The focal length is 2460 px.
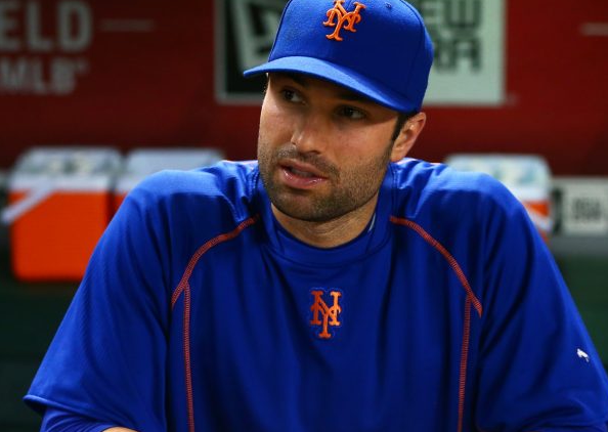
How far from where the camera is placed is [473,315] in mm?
3268

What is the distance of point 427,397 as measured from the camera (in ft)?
10.6

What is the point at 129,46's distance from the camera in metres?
7.80

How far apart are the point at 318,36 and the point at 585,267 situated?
458 cm

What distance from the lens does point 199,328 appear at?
3225 mm

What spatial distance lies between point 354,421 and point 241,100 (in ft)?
15.4

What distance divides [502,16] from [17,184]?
1.63m

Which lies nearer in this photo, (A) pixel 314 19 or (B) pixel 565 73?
(A) pixel 314 19

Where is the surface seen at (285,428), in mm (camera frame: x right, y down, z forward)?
(-24, 273, 3162)

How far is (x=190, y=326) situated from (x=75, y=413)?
0.84ft

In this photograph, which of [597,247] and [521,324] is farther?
[597,247]

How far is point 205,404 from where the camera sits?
3240 millimetres

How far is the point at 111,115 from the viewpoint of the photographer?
7837 mm

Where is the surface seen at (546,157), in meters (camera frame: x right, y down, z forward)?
(0.77, -0.19, 7.81)

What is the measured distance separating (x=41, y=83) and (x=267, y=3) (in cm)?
78

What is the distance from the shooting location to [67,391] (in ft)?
9.97

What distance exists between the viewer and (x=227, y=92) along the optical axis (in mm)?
7798

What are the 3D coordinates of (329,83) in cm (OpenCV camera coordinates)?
(3, -16, 303)

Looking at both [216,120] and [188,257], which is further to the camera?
[216,120]

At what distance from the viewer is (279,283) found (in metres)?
3.22

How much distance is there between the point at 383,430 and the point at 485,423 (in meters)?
0.14
